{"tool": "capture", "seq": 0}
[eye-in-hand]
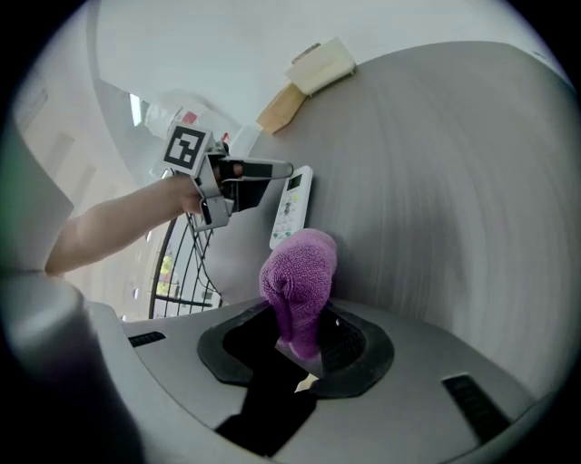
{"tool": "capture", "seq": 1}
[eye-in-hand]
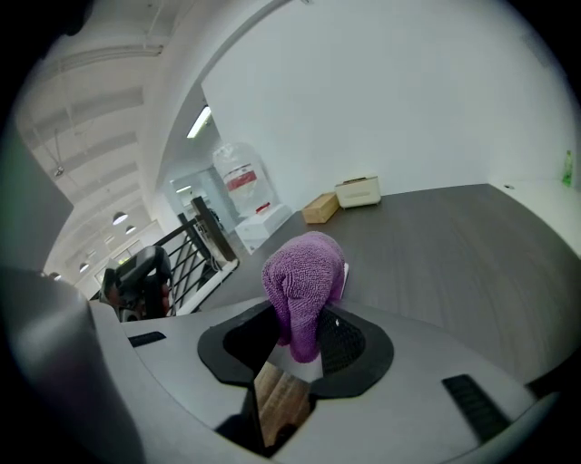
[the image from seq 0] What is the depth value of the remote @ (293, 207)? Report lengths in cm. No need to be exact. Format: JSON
{"value_cm": 18}
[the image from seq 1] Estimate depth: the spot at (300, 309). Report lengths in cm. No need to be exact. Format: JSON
{"value_cm": 8}
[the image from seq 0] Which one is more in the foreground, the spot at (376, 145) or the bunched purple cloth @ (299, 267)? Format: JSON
{"value": "bunched purple cloth @ (299, 267)"}
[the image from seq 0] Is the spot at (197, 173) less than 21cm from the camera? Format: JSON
{"value": true}
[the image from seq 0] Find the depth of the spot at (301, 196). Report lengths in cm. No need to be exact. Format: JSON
{"value_cm": 18}
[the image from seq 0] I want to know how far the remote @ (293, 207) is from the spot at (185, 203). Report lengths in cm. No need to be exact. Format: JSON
{"value_cm": 16}
